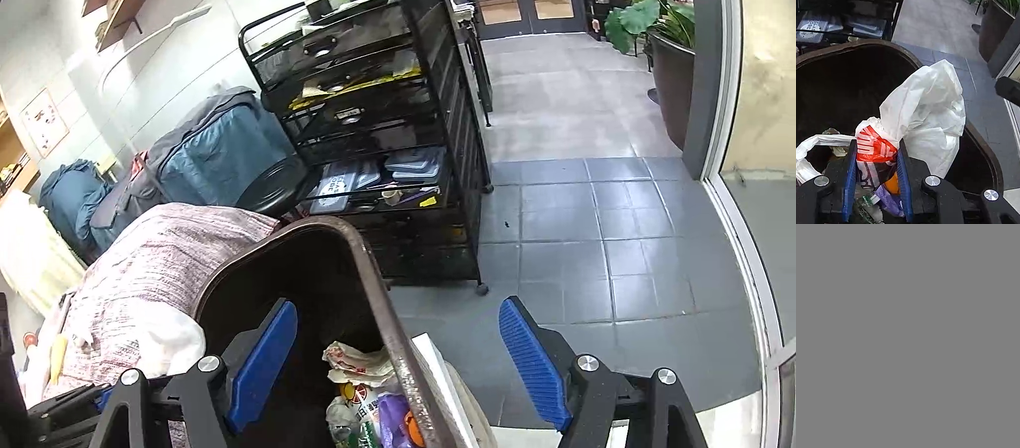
range to point 883,75 (centimetres): 31.7
point 1010,155 depth (centimetres): 111.2
camera-to-point 830,4 distance (centimetres): 51.0
depth to point 834,59 (centimetres): 25.3
point 997,130 distance from lens (centimetres): 119.5
